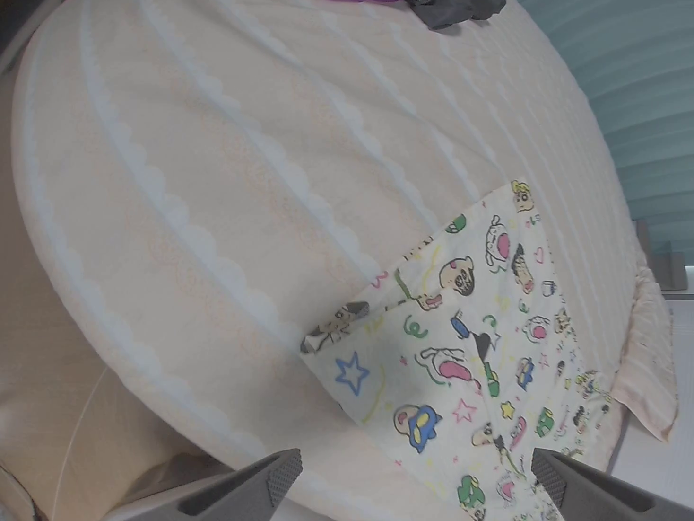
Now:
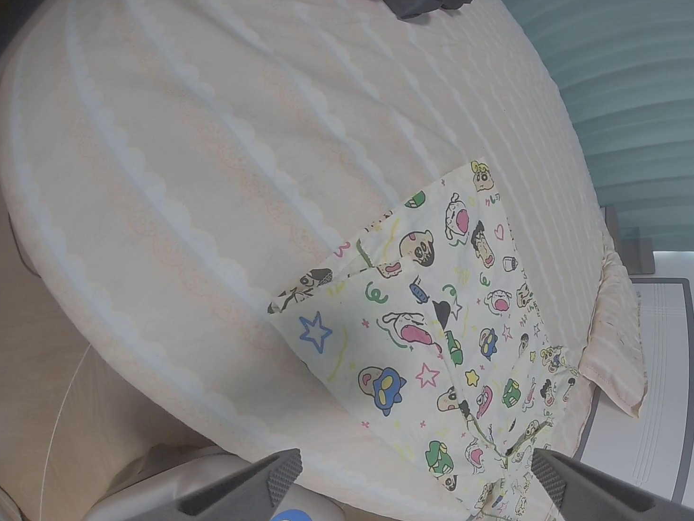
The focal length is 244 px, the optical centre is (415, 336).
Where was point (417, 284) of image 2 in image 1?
[458, 317]
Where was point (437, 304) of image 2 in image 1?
[477, 337]
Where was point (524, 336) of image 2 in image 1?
[561, 363]
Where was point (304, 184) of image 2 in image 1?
[339, 208]
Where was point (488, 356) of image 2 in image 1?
[523, 386]
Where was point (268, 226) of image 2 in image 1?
[301, 255]
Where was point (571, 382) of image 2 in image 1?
[605, 409]
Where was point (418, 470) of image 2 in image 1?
[448, 506]
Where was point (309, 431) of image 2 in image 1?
[339, 468]
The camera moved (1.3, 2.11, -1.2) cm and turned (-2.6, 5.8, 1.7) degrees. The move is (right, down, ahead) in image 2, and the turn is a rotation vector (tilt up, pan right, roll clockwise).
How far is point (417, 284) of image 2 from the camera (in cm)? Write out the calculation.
In image 1: (458, 317)
Lens distortion: small
With the camera's turn undone = (458, 317) rotated by (2.6, -5.8, -1.7) degrees = (432, 305)
Parallax in y = 305 - 284 = 21 px
Pixels from centre = 305 - 336 = -31 px
Depth = (focal length * move down - pixels from centre * move ahead) / parallax = (244 * 2.11 - (-31) * (-1.2)) / 21 = (514.84 - 37.2) / 21 = 477.64 / 21 = 22.7 cm
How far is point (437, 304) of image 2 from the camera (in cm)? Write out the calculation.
In image 1: (477, 337)
Lens distortion: small
With the camera's turn undone = (477, 337) rotated by (2.6, -5.8, -1.7) degrees = (451, 325)
Parallax in y = 325 - 304 = 21 px
Pixels from centre = 325 - 336 = -11 px
Depth = (focal length * move down - pixels from centre * move ahead) / parallax = (244 * 2.11 - (-11) * (-1.2)) / 21 = (514.84 - 13.2) / 21 = 501.64 / 21 = 23.9 cm
